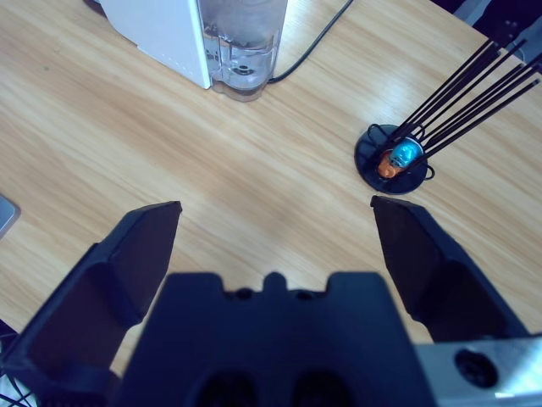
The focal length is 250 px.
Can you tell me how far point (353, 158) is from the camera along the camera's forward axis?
0.37 meters

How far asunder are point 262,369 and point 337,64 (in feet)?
1.52

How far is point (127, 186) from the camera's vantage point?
32.2 centimetres

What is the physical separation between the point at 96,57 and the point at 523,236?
692 millimetres

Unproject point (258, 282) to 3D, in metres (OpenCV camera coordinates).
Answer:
(-0.023, 0.085, 0.315)

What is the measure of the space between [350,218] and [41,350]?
337 millimetres

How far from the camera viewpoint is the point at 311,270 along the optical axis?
1.077ft

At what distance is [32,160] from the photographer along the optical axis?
0.31 metres

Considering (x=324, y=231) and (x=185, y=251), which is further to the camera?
(x=324, y=231)

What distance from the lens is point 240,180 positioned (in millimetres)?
343

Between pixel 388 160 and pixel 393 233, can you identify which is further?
pixel 388 160

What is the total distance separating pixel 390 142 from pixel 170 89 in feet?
1.04

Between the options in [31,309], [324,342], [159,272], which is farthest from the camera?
[31,309]

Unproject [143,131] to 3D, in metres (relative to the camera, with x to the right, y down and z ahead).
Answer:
(-0.182, -0.113, 0.341)

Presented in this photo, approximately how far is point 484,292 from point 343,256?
281mm

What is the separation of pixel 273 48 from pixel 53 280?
1.251 ft

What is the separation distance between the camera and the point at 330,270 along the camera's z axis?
1.087 feet

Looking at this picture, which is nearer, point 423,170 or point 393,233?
point 393,233

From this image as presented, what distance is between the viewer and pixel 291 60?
0.40 meters

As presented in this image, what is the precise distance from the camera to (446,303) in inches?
2.94

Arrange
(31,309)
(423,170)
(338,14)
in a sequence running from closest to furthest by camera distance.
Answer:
(31,309) → (423,170) → (338,14)

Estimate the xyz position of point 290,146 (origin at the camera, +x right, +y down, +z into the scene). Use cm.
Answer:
(2.0, -9.9, 36.4)

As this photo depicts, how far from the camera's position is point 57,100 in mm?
336
